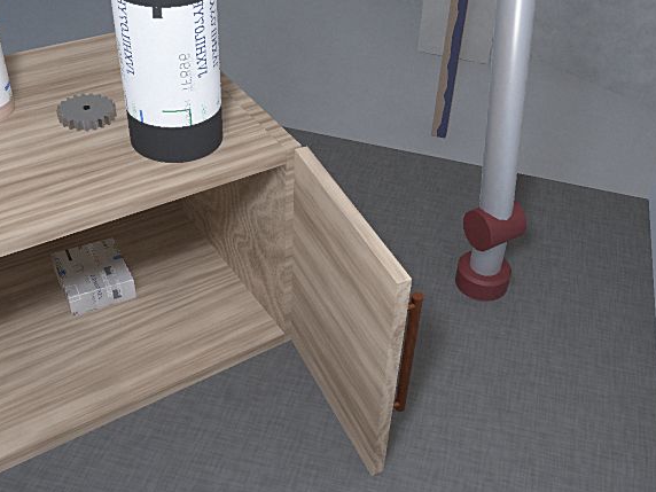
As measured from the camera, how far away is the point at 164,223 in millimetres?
1116

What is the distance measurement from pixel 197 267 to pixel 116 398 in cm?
21.9

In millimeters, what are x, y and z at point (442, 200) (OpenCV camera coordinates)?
(173, -69, 1211)

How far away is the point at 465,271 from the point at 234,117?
37.8cm

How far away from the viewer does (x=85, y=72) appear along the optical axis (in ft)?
2.923

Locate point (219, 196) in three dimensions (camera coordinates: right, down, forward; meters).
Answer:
(-0.131, -0.060, 0.999)

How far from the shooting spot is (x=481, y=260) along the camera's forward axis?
102.3 centimetres

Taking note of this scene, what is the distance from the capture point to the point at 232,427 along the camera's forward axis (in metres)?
0.888

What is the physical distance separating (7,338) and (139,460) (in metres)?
0.226

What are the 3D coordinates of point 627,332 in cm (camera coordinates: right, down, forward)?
(38.7, 11.1, 101.6)

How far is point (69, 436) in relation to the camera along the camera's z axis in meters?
0.866

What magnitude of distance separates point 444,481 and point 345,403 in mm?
132

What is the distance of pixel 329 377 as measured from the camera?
2.907 feet

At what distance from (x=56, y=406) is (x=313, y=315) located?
0.285 meters

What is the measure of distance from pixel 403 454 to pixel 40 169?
1.521 ft

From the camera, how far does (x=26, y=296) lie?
39.46 inches

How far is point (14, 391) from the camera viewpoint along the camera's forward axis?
0.895 metres

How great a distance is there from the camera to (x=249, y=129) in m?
0.824
